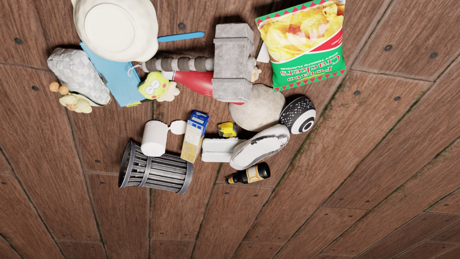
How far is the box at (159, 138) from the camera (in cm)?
106.5
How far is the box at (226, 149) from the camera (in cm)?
115.8
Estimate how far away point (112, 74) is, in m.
0.857
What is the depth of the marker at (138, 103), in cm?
98.5
